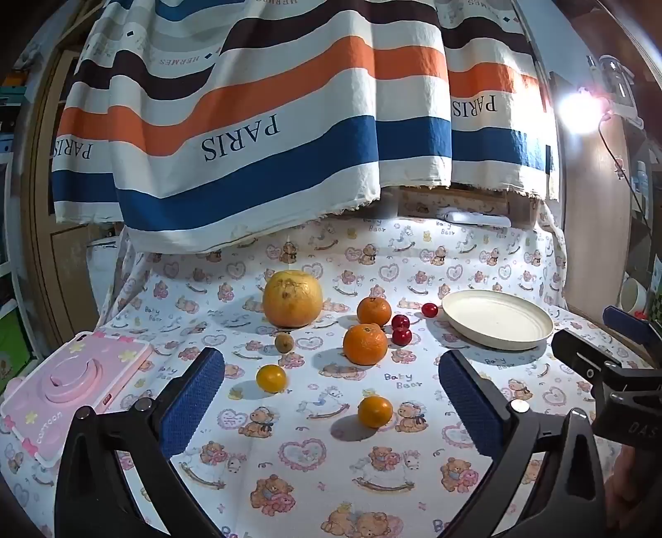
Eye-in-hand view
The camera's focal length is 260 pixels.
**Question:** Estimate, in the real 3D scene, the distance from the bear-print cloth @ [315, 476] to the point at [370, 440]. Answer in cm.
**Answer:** 5.5 cm

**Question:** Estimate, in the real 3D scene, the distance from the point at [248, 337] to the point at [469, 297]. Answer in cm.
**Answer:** 37.9 cm

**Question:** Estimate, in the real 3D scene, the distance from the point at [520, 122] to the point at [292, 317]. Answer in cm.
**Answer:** 51.4 cm

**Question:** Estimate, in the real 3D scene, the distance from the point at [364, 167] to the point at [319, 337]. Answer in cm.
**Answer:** 22.7 cm

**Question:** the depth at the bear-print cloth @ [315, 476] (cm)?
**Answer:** 13.9 cm

